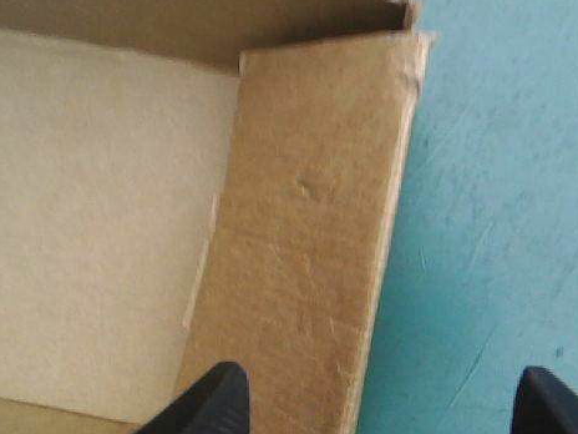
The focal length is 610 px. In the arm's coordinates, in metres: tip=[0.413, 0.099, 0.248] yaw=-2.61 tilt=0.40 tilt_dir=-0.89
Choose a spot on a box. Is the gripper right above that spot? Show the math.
Box: at (188, 200)
Where the gripper would land: (396, 328)
Error right in the image ≈ -0.097 m
Error up in the image ≈ 0.057 m
Image right, in the arm's axes = (cos(yaw), sin(yaw)) = (cos(-2.61), sin(-2.61)) = (-0.862, -0.507)
Image up, in the arm's axes = (-sin(yaw), cos(yaw)) = (0.507, -0.862)
Move = error right * image right + error up * image up = -0.097 * (-0.862, -0.507) + 0.057 * (0.507, -0.862) = (0.113, 0.000) m
Goal = tip + move = (0.413, 0.099) + (0.113, 0.000) = (0.526, 0.099) m
Distance to move = sqrt(0.113^2 + 0.000^2) = 0.113 m
Lined up (within 0.02 m)? 0.113 >= 0.02, so no
